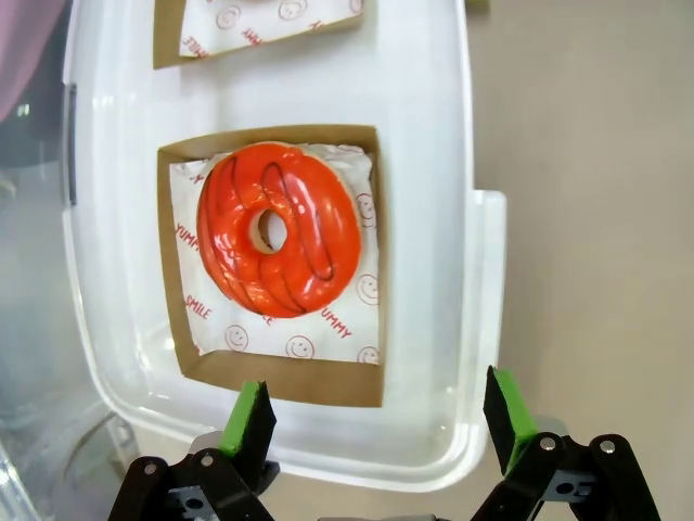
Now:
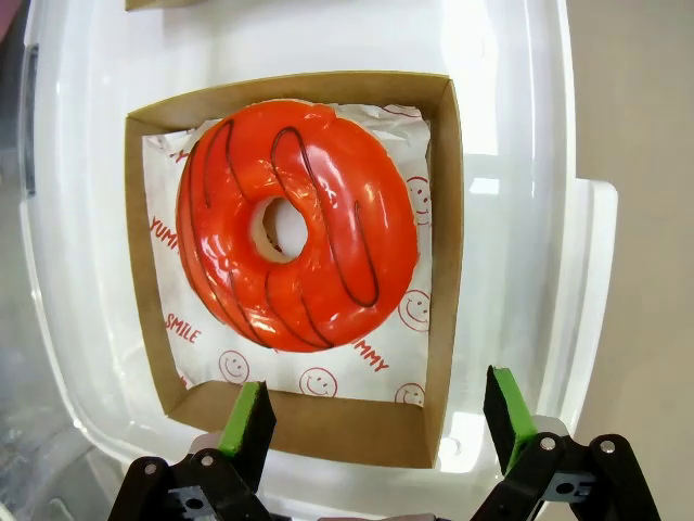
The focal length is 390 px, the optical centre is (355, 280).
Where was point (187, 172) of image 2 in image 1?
[204, 191]
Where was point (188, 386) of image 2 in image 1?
[200, 353]
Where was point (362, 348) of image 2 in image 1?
[332, 320]
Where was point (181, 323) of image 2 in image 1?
[197, 303]
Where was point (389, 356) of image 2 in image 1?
[351, 325]
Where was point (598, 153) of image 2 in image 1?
[503, 169]
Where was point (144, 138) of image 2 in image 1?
[171, 165]
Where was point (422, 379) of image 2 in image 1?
[376, 343]
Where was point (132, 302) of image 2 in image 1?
[157, 290]
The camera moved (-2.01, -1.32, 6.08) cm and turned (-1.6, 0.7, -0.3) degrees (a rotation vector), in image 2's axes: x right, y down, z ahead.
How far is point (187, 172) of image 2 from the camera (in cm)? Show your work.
In image 1: (204, 191)
Lens distortion: too large to triangulate
Estimated depth ≈ 13.1 cm
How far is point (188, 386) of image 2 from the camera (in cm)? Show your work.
In image 1: (200, 353)
Lens distortion: too large to triangulate
Estimated depth ≈ 18.7 cm
